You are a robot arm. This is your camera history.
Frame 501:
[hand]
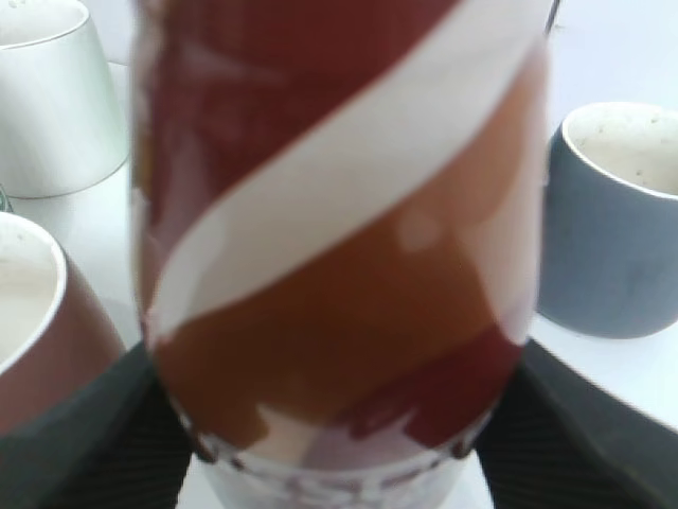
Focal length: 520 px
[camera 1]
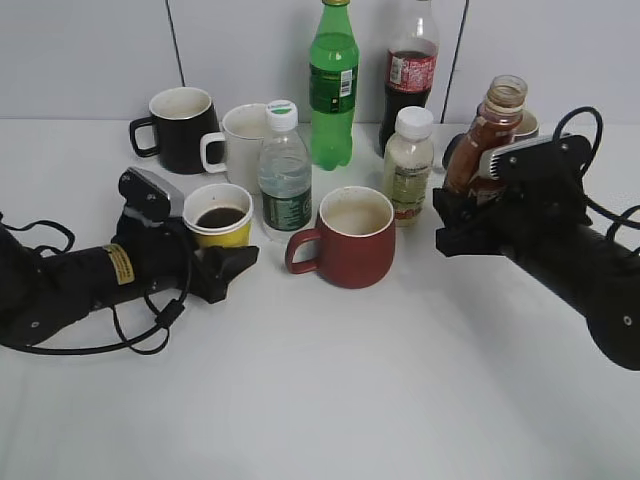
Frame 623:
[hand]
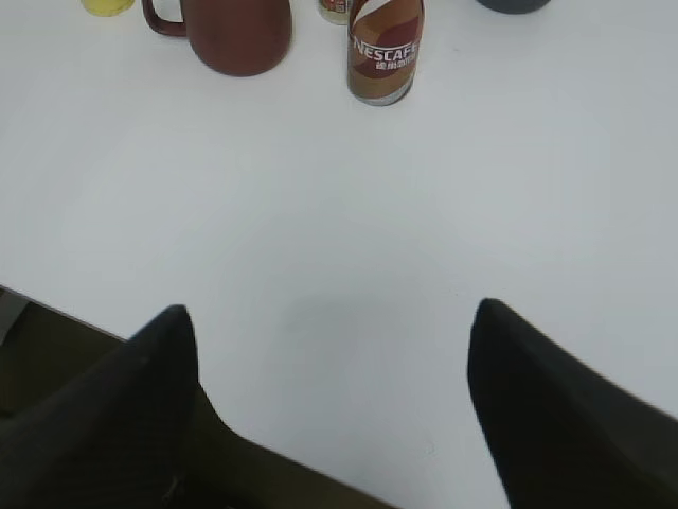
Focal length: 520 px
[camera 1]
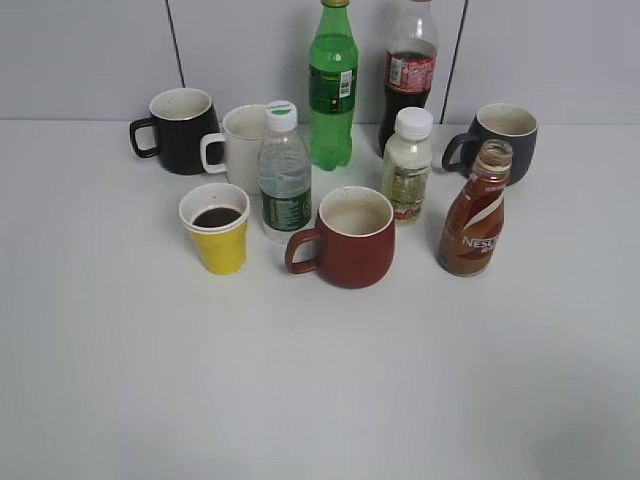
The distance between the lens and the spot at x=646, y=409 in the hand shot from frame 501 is 21.8 cm.
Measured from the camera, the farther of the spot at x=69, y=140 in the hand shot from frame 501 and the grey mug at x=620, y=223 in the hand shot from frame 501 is the spot at x=69, y=140 in the hand shot from frame 501.
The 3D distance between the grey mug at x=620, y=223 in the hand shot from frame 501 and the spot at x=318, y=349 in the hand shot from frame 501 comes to 17.3 cm.
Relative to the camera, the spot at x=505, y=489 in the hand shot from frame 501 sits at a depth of 9.5 cm.
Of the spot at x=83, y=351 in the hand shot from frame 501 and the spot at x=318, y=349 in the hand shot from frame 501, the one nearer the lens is the spot at x=318, y=349 in the hand shot from frame 501.
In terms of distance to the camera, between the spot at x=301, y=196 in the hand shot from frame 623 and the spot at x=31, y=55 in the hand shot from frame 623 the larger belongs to the spot at x=31, y=55 in the hand shot from frame 623.
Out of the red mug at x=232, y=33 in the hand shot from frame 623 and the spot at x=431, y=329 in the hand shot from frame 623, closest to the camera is the spot at x=431, y=329 in the hand shot from frame 623.
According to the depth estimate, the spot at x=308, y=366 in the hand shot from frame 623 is 33.1 cm from the camera.
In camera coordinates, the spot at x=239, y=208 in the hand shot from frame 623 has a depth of 38.3 cm.
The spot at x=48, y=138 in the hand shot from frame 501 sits 27.8 cm from the camera.
